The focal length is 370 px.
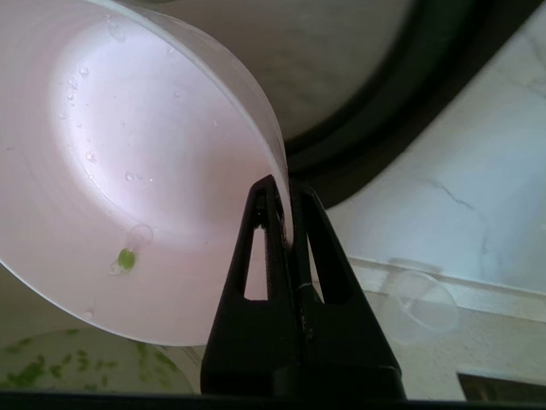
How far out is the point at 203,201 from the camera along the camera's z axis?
0.20 metres

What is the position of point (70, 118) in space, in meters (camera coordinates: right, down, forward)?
(-0.107, -0.046, 0.186)

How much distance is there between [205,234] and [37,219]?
0.294 feet

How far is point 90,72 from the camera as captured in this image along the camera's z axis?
0.562 feet

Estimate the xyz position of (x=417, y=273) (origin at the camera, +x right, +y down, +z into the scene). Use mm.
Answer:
(178, 85, 466)

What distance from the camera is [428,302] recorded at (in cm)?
47.2

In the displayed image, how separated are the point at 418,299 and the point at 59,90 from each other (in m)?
0.45

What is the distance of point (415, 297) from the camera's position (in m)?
0.47

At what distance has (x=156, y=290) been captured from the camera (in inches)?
7.82

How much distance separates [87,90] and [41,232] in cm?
7.9

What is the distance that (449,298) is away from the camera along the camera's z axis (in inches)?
18.81

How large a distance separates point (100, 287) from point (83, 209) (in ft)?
0.15

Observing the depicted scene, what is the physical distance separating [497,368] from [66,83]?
1.789ft

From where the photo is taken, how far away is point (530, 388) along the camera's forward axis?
472 millimetres

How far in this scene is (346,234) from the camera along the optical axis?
0.43 meters

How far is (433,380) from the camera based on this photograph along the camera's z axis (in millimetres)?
419

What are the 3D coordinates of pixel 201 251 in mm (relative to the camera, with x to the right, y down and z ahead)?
(-42, 27, 210)
